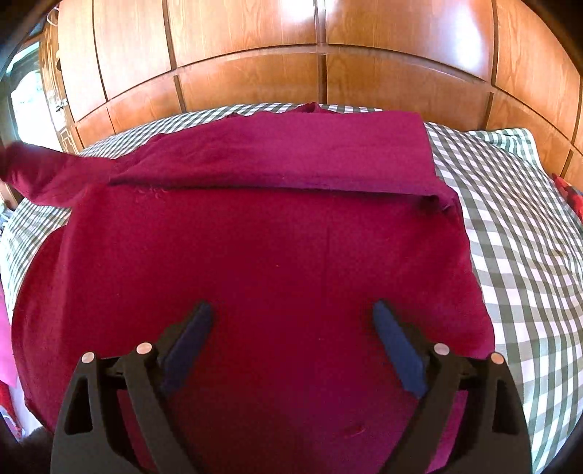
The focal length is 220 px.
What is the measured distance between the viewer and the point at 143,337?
0.313 ft

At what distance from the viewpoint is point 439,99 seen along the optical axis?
308mm

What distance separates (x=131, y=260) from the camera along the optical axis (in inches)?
5.12

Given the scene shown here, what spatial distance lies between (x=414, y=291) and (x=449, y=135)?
0.351 m

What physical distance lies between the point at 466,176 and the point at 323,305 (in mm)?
242

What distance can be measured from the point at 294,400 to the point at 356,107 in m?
0.456

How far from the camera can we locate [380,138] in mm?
178

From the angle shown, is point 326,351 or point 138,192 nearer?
point 326,351

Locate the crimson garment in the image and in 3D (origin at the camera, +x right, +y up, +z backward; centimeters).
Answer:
[262,263], at (-1.3, -0.9, -12.2)

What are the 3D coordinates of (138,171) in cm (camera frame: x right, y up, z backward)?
(-15.6, 7.9, -19.0)

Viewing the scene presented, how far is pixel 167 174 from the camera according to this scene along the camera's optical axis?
0.585ft

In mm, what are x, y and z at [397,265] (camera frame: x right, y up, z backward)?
(62, -11, -114)

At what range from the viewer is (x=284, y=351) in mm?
91

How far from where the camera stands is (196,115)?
39.4 centimetres

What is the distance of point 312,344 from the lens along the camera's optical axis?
0.092 m

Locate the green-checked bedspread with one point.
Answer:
(517, 218)

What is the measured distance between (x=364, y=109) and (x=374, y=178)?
0.318 metres

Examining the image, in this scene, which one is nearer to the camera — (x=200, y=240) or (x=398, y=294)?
(x=398, y=294)

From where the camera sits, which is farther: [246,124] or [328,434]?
[246,124]
